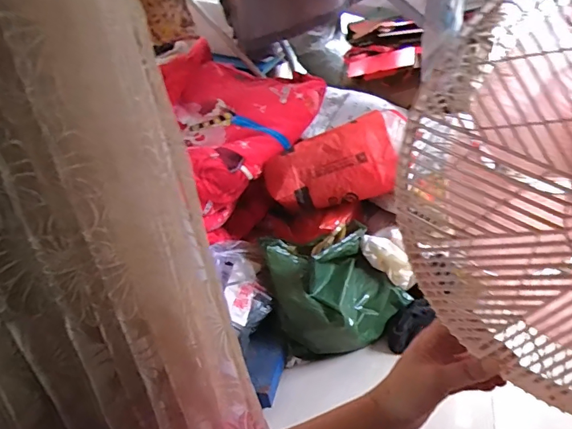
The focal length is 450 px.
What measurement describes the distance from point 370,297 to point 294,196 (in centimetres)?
35.6

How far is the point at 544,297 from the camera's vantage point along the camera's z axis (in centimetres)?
34.3

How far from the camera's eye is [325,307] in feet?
3.76

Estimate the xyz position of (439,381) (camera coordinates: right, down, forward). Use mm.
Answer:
(135, 146, 390)

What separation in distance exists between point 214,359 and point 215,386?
4.2 cm

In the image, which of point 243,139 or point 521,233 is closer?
point 521,233

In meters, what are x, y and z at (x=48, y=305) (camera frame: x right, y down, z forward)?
(-0.300, 0.115, 0.570)

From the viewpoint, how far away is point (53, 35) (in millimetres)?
444

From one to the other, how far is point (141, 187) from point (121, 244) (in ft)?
0.24

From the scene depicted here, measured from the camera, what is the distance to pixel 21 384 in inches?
26.27

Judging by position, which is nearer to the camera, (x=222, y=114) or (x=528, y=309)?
(x=528, y=309)

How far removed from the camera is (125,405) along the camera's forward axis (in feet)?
2.14

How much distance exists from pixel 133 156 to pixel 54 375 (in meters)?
0.35

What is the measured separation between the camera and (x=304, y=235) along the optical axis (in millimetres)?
1429

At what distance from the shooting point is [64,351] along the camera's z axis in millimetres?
622

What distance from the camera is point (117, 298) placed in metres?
0.54

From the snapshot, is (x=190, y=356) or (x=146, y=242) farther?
(x=190, y=356)

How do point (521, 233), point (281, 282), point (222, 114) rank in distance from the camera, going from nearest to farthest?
1. point (521, 233)
2. point (281, 282)
3. point (222, 114)

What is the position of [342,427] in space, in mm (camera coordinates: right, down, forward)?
(51, 191, 401)

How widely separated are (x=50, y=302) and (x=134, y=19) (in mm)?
356

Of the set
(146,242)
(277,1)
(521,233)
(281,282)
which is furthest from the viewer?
(277,1)

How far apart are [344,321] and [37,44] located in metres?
0.88

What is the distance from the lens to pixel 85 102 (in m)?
0.47
